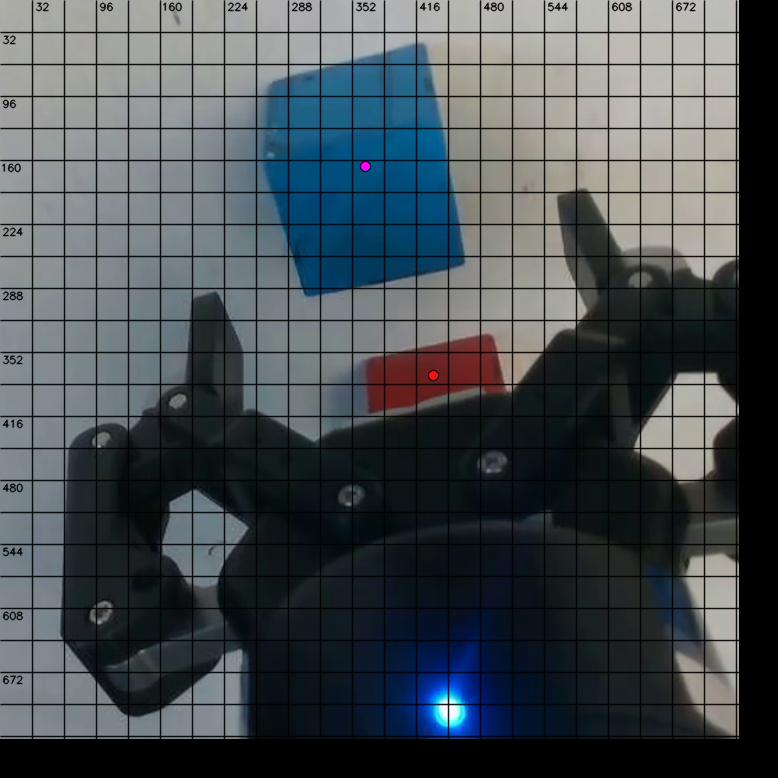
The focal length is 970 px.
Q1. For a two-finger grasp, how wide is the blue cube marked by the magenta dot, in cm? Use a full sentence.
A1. A grasp on the blue cube marked by the magenta dot requires a jaw opening of about 4.8 centimeters.

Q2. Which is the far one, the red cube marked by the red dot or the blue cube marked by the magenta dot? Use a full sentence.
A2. Between the red cube marked by the red dot and the blue cube marked by the magenta dot, the more distant from the lens is the red cube.

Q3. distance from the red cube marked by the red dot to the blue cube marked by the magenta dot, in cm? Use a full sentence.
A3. Measured in 3D, the distance from the red cube marked by the red dot to the blue cube marked by the magenta dot is 11.5 centimeters.

